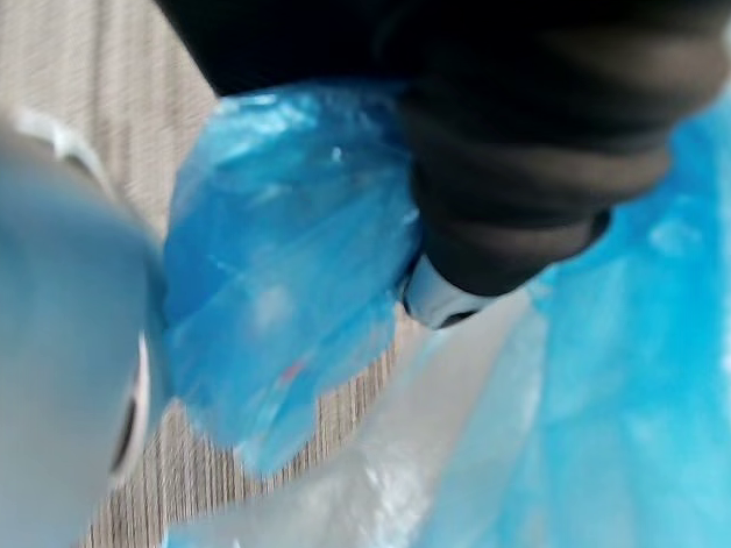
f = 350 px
Question: Identify whichever of the point at (x=683, y=47) and the point at (x=54, y=73) lies farther from the camera.
A) the point at (x=54, y=73) B) the point at (x=683, y=47)
Answer: A) the point at (x=54, y=73)

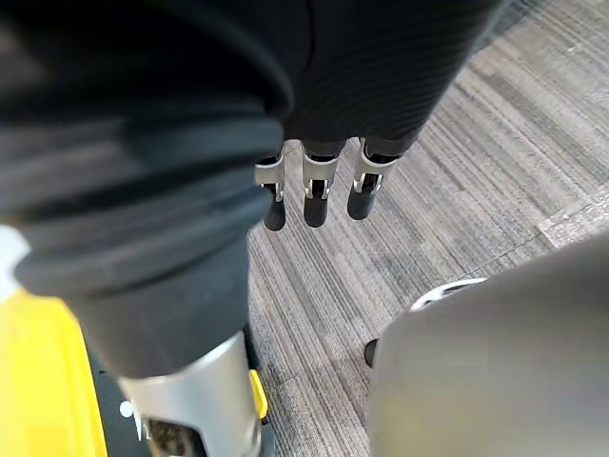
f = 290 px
Question: Identify whichever of the point at (x=406, y=253) and the point at (x=456, y=367) lies farther from the camera.
A) the point at (x=456, y=367) B) the point at (x=406, y=253)
Answer: B) the point at (x=406, y=253)

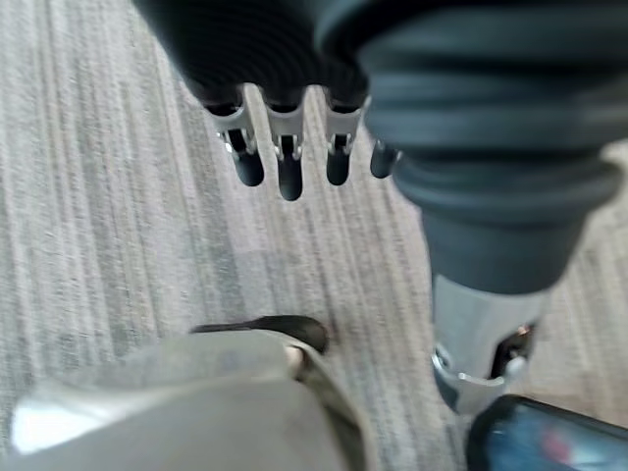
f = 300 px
Question: Identify whichever of the point at (x=401, y=293) and the point at (x=590, y=274) lies farther from the camera.
A) the point at (x=590, y=274) B) the point at (x=401, y=293)
Answer: A) the point at (x=590, y=274)

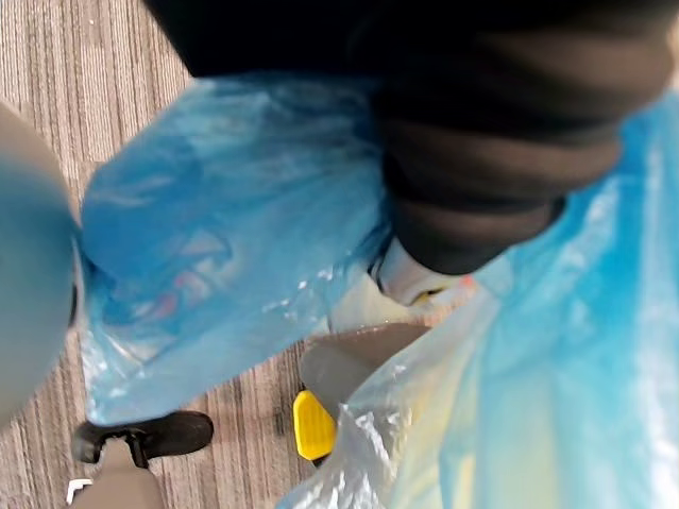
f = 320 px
Question: Identify whichever of the point at (x=488, y=143) and the point at (x=185, y=176) lies farther from the camera.
A) the point at (x=488, y=143) B) the point at (x=185, y=176)
Answer: B) the point at (x=185, y=176)

